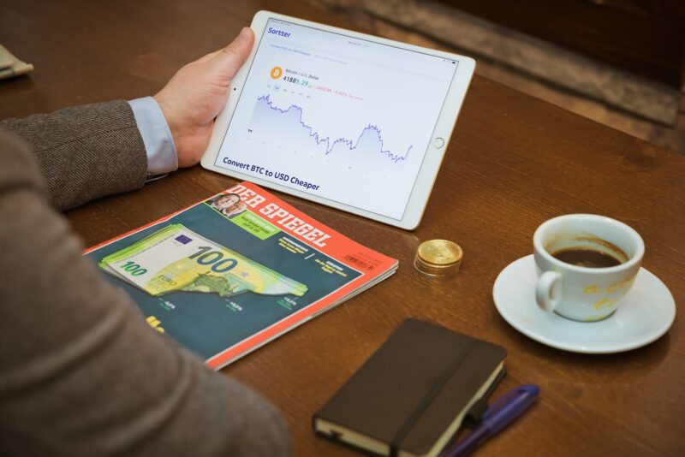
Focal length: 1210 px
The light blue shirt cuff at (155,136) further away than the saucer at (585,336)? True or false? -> True
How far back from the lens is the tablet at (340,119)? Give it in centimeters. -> 127.1
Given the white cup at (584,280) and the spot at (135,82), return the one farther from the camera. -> spot at (135,82)
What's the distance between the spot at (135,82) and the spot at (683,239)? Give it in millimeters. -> 701
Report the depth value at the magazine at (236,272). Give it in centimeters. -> 114.2
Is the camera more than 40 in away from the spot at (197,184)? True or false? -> True
